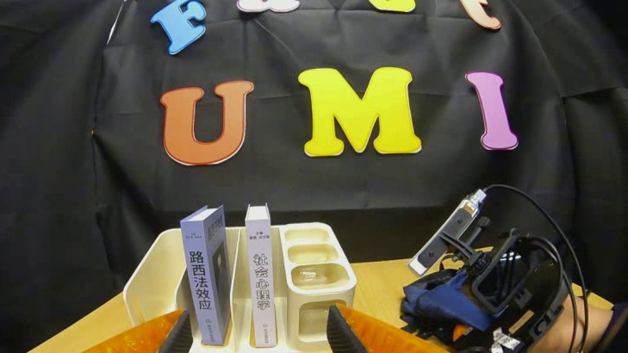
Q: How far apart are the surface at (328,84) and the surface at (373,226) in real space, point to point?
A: Around 481 millimeters.
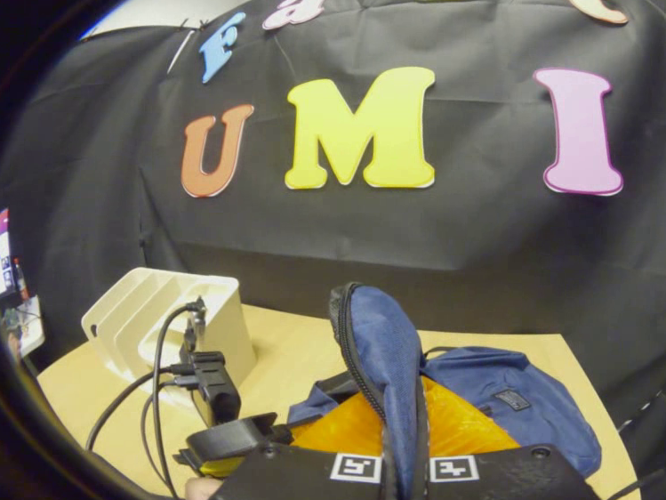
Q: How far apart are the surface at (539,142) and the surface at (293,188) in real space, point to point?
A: Around 543 millimeters.
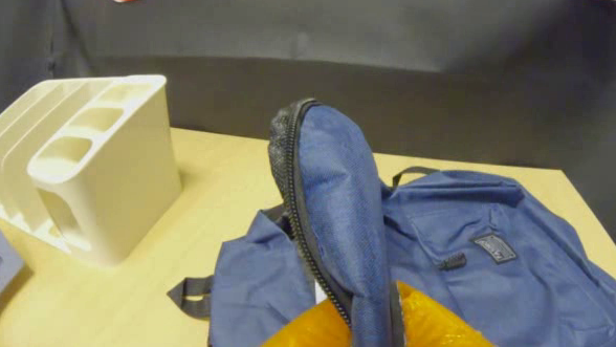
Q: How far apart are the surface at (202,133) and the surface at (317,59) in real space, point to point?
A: Around 322 millimeters.
